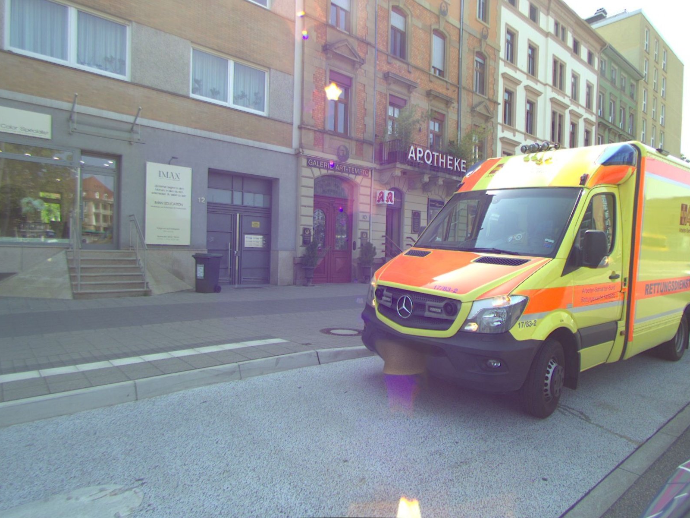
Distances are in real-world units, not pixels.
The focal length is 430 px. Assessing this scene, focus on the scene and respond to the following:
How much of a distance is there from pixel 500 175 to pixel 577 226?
1315 millimetres

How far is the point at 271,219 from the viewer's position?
49.3 feet

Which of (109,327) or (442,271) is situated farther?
(109,327)

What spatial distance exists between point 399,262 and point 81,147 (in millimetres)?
10015

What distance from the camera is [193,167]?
41.8 feet

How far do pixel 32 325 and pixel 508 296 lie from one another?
6802 mm

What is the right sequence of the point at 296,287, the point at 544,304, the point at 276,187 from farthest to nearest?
the point at 276,187, the point at 296,287, the point at 544,304

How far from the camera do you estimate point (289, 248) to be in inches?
589

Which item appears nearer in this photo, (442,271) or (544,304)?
(544,304)

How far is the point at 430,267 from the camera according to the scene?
4.13m

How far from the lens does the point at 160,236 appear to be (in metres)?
12.1

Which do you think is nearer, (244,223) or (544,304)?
(544,304)

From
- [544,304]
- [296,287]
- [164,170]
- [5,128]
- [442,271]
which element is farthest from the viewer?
[296,287]

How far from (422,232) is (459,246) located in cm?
93

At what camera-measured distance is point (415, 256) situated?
4.56 m

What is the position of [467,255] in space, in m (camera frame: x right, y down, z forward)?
(1.19, -0.03, 4.17)

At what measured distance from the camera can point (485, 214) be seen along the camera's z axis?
232 inches

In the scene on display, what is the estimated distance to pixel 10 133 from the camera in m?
9.98

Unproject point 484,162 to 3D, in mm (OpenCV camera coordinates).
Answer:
(1870, -1234, 5685)

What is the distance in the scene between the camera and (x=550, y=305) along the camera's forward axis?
374 cm

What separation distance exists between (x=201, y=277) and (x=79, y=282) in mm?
2913

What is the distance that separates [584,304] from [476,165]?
240 centimetres

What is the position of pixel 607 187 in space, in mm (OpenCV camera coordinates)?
(2754, -714, 4452)
